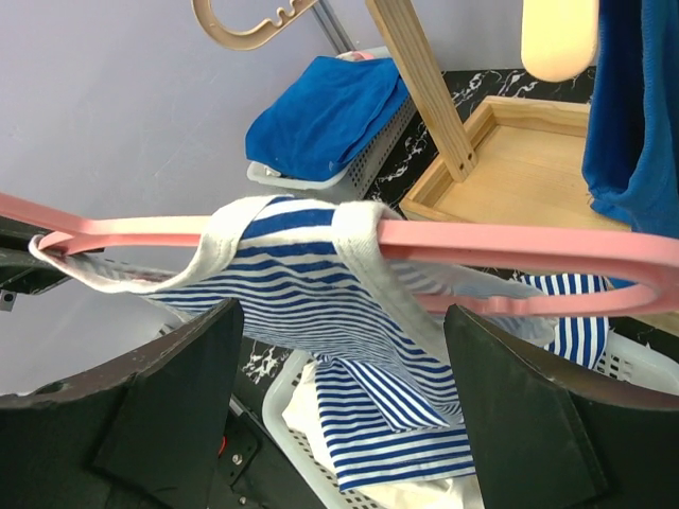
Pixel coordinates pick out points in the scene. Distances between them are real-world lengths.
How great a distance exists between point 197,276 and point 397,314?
0.074m

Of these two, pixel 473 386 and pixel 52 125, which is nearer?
pixel 473 386

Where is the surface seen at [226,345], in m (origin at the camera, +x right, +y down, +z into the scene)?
(-0.037, 0.028, 0.133)

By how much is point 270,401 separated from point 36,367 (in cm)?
52.9

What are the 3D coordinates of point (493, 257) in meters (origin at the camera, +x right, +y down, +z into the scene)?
(0.038, 0.000, 0.106)

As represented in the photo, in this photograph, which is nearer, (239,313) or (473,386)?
(473,386)

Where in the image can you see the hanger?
[520, 247]

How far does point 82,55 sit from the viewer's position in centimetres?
64.6

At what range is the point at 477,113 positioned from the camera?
0.651 m

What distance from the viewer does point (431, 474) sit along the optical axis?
0.353 m

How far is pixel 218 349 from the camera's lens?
12.4cm

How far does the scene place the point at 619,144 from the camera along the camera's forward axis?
0.247 m

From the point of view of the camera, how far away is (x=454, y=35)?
762 millimetres

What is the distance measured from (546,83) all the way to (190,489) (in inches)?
30.42

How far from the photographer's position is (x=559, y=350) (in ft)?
1.153

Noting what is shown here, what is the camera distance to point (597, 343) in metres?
0.339

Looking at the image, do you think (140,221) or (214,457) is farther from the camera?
(140,221)

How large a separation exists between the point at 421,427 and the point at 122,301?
0.668m
